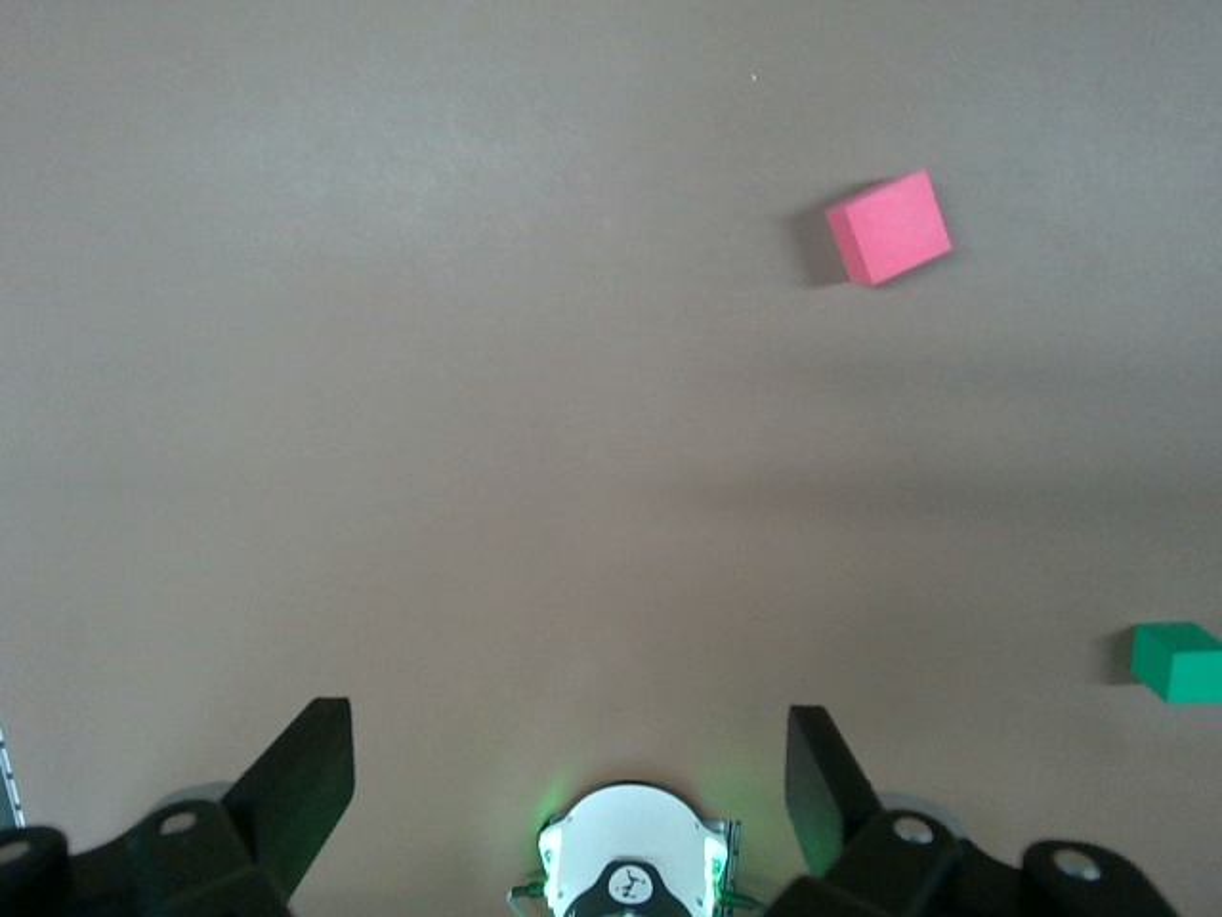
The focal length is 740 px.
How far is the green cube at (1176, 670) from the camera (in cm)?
63.7
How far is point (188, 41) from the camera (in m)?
0.560
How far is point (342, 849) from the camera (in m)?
0.771
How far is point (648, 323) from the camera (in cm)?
60.3
